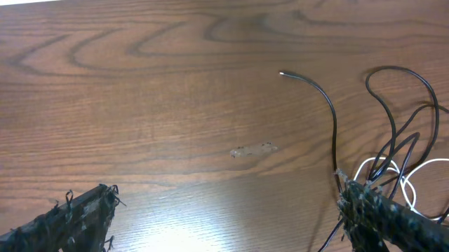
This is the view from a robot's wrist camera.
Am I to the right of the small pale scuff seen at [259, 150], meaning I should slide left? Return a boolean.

False

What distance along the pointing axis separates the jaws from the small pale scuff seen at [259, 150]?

27.1 centimeters.

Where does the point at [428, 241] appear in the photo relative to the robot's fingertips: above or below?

Below.

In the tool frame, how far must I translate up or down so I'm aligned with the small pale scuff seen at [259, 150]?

Down: 13.3 centimeters.

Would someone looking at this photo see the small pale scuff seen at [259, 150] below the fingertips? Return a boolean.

False.

